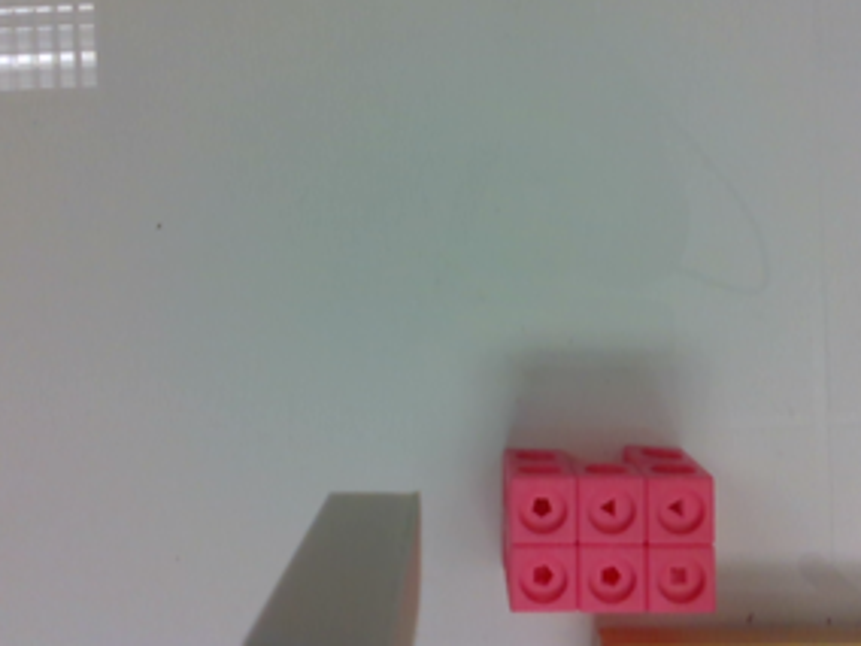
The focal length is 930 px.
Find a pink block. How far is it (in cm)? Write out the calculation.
Pixel: (680, 571)
Edge pixels: (680, 547), (680, 611)
Span in pixels = 611 - 547 = 64 px
True span ≈ 1.8 cm
Distance = focal length × true span / span in pixels = 930 × 1.8 / 64 = 26.2 cm
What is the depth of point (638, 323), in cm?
30.2
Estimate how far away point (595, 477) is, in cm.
26.7
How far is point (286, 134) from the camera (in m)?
0.299
